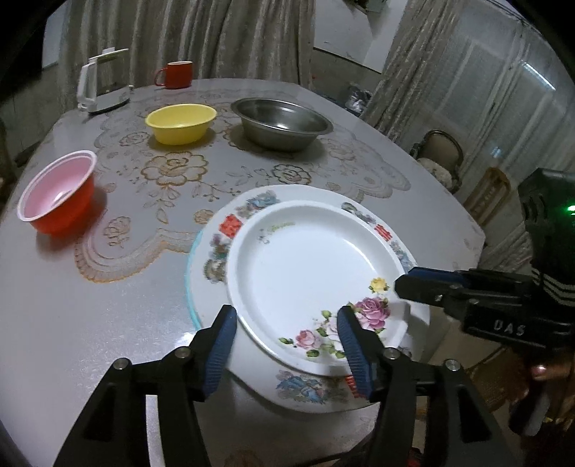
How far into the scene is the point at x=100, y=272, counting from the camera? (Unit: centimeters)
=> 14.7 cm.
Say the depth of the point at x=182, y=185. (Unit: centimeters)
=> 23.5 cm.
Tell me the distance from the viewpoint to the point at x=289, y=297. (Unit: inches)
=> 6.5 in.
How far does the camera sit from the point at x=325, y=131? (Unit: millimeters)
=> 311 mm.
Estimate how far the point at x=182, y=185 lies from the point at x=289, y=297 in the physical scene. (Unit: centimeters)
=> 18.1 cm.
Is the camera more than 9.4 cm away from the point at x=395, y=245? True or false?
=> True.
